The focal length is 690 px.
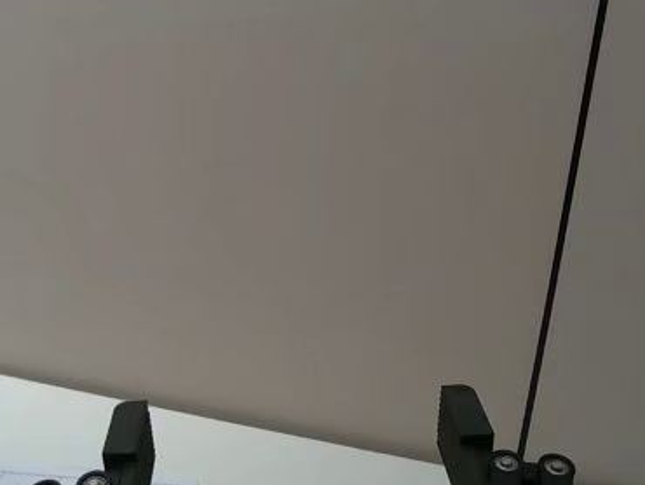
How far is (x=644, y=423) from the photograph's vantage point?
444 mm

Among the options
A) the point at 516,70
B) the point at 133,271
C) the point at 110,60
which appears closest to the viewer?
the point at 516,70

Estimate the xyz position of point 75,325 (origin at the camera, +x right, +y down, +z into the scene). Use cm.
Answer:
(-17.9, 6.0, 48.7)

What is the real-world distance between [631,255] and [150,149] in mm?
304

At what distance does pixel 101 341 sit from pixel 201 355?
0.247 feet

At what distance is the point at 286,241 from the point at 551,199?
0.164 m

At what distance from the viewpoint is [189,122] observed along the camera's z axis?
1.426 ft

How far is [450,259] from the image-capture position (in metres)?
0.432

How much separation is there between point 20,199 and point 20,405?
14.5cm

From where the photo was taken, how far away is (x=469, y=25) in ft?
1.285

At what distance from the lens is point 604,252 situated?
417mm

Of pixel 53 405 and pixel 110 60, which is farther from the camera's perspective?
pixel 53 405

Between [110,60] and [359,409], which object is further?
[359,409]

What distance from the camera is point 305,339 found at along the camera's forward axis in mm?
462

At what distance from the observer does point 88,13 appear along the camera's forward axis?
42.5 cm

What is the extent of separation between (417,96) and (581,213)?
119 millimetres

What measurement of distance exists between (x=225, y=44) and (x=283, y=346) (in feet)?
0.659

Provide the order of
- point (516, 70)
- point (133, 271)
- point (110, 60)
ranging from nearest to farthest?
1. point (516, 70)
2. point (110, 60)
3. point (133, 271)

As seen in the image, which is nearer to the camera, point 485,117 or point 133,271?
point 485,117

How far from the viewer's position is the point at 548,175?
40.8cm

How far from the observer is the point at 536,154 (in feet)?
1.334

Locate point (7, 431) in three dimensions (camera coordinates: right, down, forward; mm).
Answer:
(-211, 127, 447)

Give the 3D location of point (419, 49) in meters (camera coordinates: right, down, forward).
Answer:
(0.056, -0.112, 0.401)
